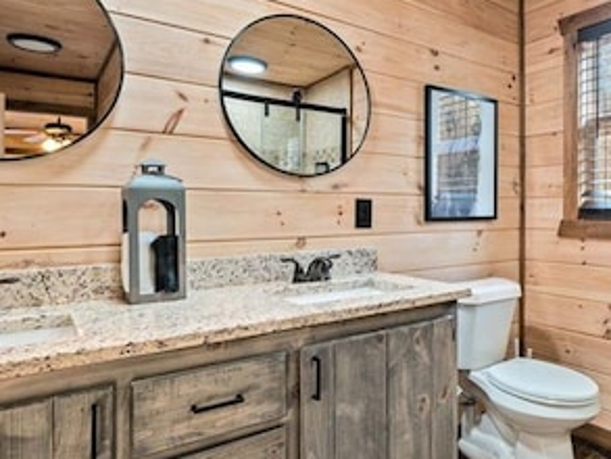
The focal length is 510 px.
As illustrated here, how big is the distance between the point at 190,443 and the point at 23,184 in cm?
87

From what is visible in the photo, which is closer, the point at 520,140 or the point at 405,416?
the point at 405,416

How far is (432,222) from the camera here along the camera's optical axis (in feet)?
7.66

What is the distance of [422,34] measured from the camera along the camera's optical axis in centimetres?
227

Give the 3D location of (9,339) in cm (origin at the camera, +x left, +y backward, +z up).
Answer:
(69, -150, -26)

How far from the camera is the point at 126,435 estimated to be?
4.07ft

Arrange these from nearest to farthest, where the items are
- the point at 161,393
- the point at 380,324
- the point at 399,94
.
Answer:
the point at 161,393 < the point at 380,324 < the point at 399,94

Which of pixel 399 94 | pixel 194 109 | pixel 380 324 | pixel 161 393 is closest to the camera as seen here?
pixel 161 393

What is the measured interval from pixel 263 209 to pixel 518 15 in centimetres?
183

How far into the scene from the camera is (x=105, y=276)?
1.73 meters

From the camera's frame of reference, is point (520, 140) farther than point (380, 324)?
Yes

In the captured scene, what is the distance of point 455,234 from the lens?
7.87ft

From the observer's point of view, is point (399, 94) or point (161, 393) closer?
point (161, 393)

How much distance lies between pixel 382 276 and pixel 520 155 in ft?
3.90

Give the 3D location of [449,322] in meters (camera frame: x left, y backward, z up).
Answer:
(-0.49, -1.65, -0.31)

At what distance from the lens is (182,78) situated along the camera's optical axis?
1.82m

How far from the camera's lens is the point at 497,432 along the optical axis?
7.13 ft

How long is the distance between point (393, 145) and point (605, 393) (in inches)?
61.0

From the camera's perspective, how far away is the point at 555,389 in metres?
1.85

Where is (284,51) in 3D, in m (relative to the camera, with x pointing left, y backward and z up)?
(0.05, -1.98, 0.68)

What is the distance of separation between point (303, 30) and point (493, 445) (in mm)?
1934

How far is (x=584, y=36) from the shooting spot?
224cm

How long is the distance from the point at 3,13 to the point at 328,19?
103 cm
